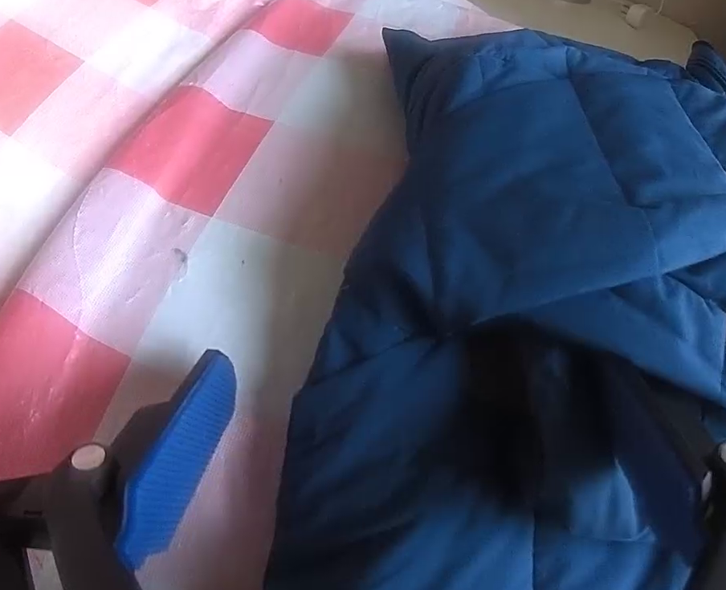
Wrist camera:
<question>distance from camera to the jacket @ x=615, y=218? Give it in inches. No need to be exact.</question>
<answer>about 4in</answer>
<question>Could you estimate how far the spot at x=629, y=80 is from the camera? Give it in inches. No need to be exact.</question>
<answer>about 6in</answer>
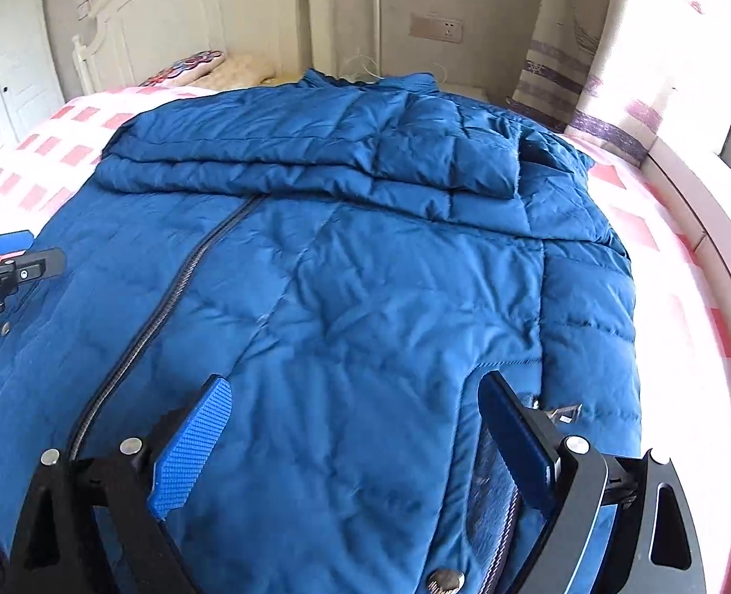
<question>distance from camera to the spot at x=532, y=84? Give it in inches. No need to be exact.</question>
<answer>about 23in</answer>
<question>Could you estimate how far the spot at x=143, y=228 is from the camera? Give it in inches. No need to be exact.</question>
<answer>about 8in</answer>
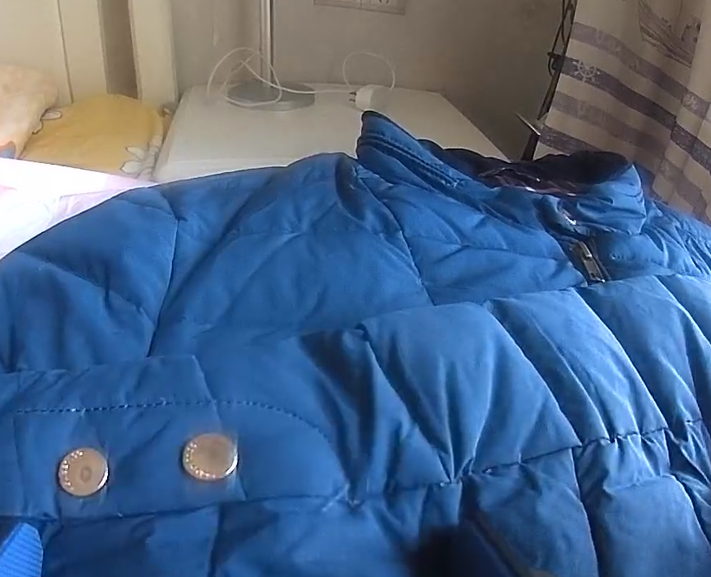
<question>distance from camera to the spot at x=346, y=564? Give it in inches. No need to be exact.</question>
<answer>about 4in</answer>
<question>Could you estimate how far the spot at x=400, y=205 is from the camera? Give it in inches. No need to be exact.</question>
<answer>about 9in</answer>
